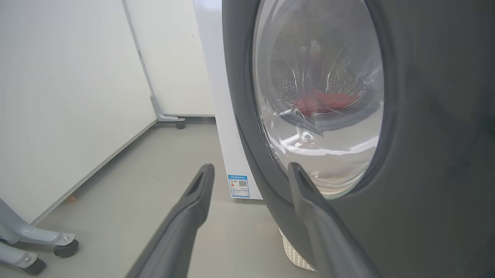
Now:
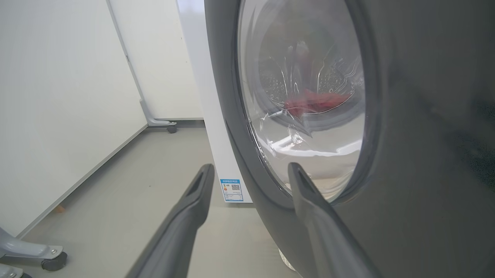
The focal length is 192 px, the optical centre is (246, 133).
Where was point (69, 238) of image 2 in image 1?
[81, 227]
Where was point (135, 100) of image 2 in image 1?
[145, 96]
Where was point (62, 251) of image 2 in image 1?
[74, 239]
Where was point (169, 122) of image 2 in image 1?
[178, 118]
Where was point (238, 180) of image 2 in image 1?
[245, 177]
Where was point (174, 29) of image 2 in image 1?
[186, 27]
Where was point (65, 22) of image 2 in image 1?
[82, 18]
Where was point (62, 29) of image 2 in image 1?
[79, 24]
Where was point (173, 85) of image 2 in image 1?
[183, 81]
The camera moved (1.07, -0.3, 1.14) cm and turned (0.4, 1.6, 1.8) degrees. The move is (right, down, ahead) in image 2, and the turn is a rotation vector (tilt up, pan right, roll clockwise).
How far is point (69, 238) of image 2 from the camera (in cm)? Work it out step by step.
Same point in image 1: (81, 227)
Lens distortion: too large to triangulate
Estimated depth ≈ 57.1 cm
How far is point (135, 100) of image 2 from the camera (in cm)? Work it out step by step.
Same point in image 1: (145, 96)
Lens distortion: small
Without the rotation = (145, 96) rotated by (-0.4, -1.6, -1.8) degrees = (137, 100)
Disparity in x = 137 − 135 = 2 px, too small to triangulate
Estimated depth ≈ 108.8 cm
